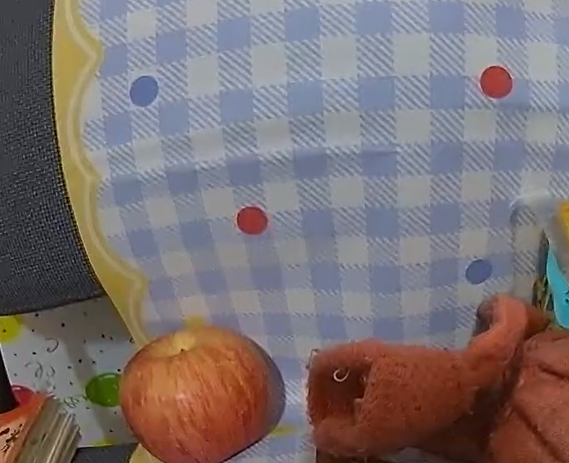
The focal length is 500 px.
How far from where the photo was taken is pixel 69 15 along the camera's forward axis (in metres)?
0.228

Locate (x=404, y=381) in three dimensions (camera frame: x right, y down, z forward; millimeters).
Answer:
(41, 52, 167)

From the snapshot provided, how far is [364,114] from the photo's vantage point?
219 millimetres

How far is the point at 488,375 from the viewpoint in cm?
17.7

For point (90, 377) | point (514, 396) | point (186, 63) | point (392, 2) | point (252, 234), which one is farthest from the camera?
point (90, 377)

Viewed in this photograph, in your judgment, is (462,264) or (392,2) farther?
(462,264)

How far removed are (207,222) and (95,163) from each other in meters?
0.067

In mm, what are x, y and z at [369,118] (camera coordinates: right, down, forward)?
(35, -51, 219)

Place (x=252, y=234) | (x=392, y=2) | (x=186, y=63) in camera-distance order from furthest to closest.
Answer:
(x=252, y=234)
(x=186, y=63)
(x=392, y=2)

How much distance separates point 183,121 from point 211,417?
0.138 metres

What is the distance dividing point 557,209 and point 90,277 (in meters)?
0.245

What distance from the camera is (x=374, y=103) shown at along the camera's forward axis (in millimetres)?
217

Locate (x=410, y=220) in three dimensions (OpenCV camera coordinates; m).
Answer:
(0.059, -0.006, 0.234)

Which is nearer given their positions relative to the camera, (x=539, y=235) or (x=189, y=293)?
(x=539, y=235)

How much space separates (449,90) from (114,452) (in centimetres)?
26.8

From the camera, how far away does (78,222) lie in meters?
0.255

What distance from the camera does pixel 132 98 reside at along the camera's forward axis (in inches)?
9.16

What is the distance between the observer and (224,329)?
0.889 ft

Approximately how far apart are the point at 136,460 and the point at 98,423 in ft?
0.755

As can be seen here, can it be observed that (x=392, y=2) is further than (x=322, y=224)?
No

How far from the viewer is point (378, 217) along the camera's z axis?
0.775 feet

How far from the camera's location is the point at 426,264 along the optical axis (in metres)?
0.243

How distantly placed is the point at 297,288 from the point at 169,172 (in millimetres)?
89
